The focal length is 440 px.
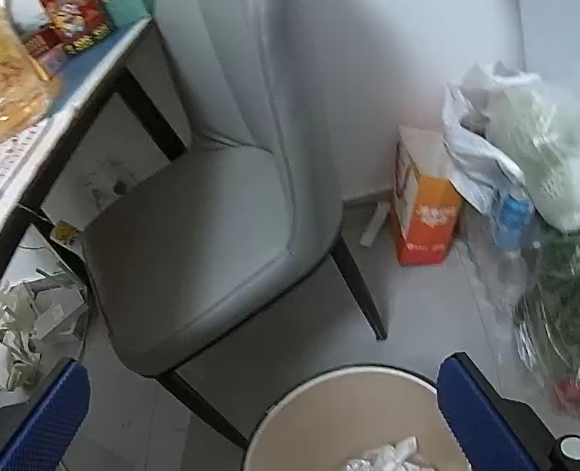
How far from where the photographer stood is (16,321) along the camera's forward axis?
1.231m

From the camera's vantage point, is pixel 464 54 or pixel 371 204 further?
pixel 371 204

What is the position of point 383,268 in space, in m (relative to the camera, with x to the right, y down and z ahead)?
(0.234, 0.081, 1.083)

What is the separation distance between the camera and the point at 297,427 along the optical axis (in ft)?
1.619

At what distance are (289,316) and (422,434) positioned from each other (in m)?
0.579

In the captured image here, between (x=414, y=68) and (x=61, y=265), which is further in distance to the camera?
(x=61, y=265)

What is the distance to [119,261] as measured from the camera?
0.721 metres

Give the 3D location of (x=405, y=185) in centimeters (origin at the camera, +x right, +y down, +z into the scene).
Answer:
(25.9, -11.1, 96.6)

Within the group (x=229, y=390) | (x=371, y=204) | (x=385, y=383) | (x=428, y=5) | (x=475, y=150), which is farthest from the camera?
(x=371, y=204)

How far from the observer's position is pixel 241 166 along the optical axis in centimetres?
79.7

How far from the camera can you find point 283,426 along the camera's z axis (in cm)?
47.6

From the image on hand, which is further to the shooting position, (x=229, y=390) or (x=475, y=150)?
(x=229, y=390)

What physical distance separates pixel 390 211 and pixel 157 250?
648mm

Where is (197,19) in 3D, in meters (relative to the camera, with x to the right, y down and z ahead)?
(-0.162, -0.390, 0.718)

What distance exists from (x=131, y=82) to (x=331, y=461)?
766mm

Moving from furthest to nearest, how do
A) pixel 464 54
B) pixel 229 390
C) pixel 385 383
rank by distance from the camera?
1. pixel 229 390
2. pixel 464 54
3. pixel 385 383

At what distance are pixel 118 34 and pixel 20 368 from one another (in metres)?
1.058

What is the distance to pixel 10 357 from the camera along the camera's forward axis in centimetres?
115.9

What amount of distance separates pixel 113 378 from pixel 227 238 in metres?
0.717

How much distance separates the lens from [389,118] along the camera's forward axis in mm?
1001

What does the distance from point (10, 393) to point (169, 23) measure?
1.190m

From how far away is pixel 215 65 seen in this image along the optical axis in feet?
2.488

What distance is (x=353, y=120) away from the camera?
1.009 meters
